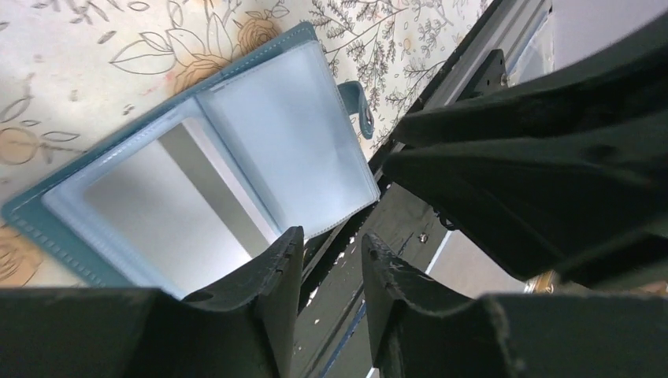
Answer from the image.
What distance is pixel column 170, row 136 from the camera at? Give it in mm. ~144 mm
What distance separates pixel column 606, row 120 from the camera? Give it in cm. ~13 cm
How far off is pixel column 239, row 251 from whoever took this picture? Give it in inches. ~7 in
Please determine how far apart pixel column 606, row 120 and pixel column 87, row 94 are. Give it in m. ~0.20 m
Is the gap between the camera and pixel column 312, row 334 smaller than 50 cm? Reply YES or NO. YES
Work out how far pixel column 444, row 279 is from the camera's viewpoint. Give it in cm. ~39 cm
